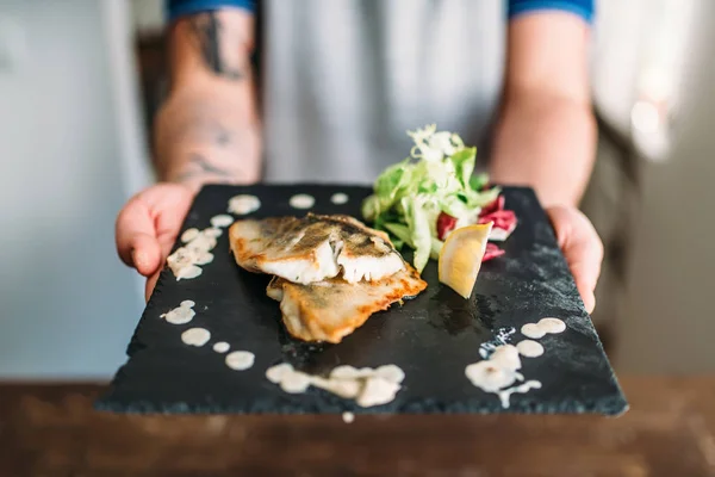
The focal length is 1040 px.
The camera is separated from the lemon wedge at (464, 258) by 64.1 cm.
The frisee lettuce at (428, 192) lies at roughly 69.5 cm from the camera.
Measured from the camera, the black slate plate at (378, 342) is 60.0 cm away.
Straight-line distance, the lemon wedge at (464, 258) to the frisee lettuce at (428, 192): 7.1 cm.
